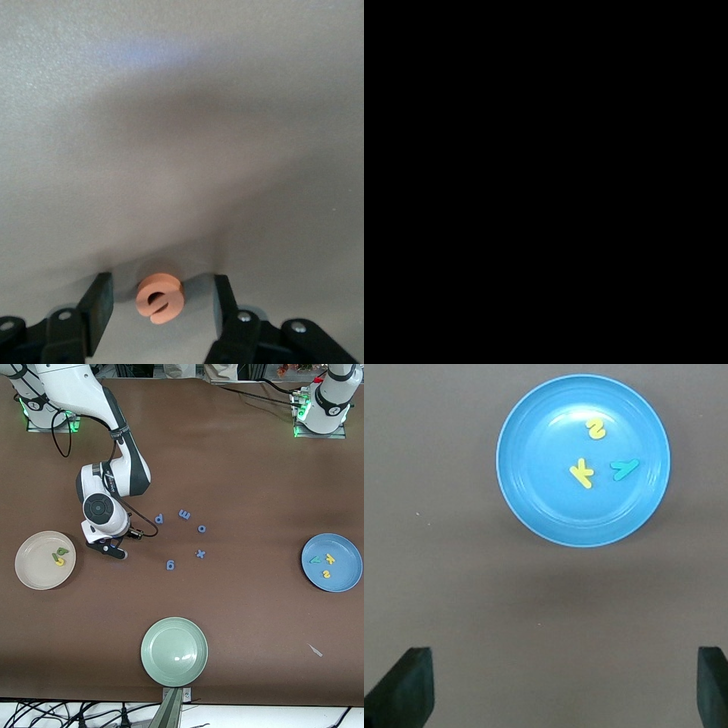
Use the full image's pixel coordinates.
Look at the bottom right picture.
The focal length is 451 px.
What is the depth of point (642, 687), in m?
0.58
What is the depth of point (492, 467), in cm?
53.4
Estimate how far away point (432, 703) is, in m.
0.15
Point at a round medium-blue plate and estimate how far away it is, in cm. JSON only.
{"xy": [532, 505], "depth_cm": 52.7}
